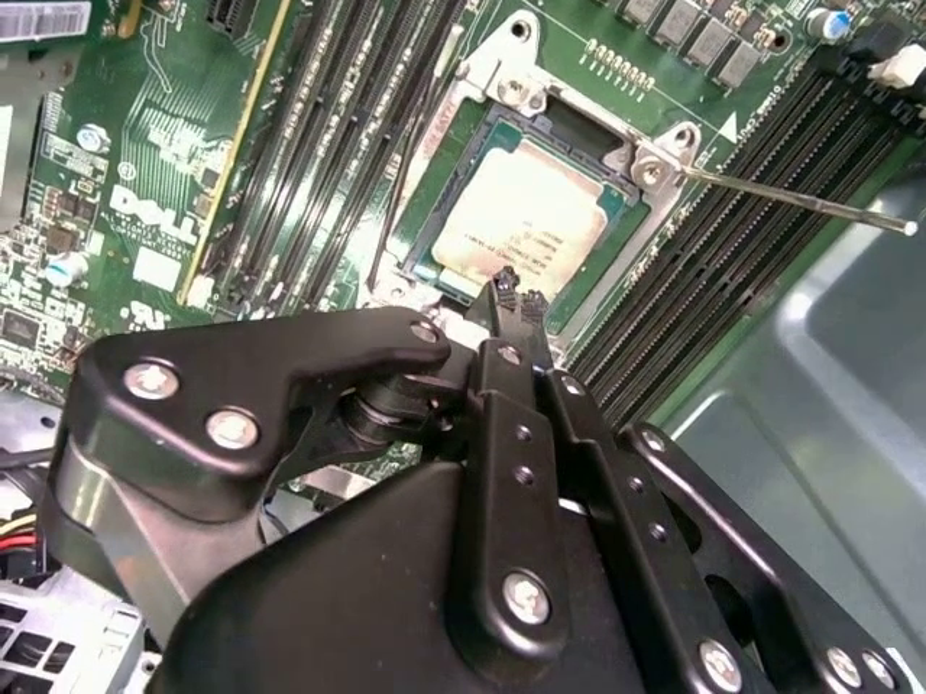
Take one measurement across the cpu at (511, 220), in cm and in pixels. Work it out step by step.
True span ≈ 4.2 cm
Edges: (464, 191), (581, 263)
Span in pixels = sqrt((581 - 464)^2 + (263 - 191)^2) = 137 px
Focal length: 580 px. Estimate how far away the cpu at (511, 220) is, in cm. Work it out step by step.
Depth = focal length * true span / span in pixels = 580 * 4.2 / 137 = 17.8 cm
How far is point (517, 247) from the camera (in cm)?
17.3
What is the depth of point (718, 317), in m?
0.19
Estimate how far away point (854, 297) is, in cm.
17.3
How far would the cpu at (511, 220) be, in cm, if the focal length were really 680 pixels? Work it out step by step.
Depth = focal length * true span / span in pixels = 680 * 4.2 / 137 = 20.8 cm
